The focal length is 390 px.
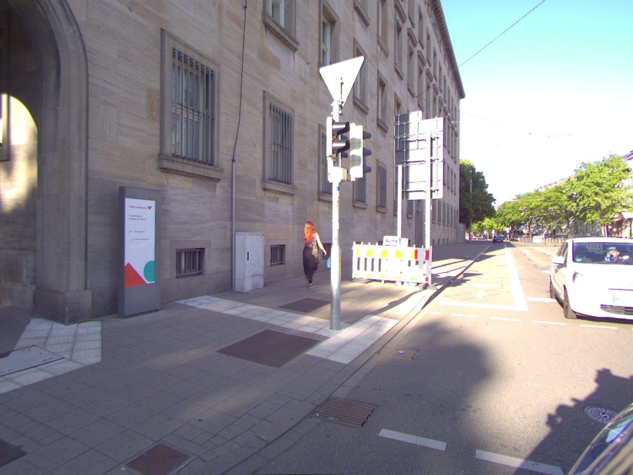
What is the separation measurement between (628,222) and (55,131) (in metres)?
89.6

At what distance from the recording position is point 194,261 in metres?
8.14

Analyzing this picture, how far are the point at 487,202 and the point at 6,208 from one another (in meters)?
73.8

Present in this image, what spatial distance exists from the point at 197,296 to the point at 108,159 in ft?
9.74

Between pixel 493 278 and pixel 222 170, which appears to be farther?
pixel 493 278

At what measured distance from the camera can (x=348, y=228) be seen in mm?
15470

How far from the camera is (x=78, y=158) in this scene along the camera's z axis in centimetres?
550

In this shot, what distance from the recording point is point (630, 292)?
259 inches

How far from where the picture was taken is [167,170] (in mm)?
7044

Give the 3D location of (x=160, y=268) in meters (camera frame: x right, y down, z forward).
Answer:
(-2.59, 0.50, 6.43)

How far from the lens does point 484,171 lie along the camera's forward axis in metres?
72.4

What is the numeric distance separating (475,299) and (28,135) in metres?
9.43

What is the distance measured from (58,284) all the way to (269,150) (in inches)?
234

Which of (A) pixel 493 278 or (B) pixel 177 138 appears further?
(A) pixel 493 278

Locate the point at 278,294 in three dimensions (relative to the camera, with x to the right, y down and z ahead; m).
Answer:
(-0.83, 1.20, 8.53)

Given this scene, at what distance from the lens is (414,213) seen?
26.3 meters

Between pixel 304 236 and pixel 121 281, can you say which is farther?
pixel 304 236

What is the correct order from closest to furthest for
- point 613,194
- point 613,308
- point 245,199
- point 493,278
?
point 613,308
point 245,199
point 493,278
point 613,194

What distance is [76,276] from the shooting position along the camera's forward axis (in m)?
5.52

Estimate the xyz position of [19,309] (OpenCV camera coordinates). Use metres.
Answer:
(-4.61, 1.08, 5.94)

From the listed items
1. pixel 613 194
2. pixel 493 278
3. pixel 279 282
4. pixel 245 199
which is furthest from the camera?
pixel 613 194

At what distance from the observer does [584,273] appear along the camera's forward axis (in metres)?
7.24

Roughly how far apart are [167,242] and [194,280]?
3.30ft
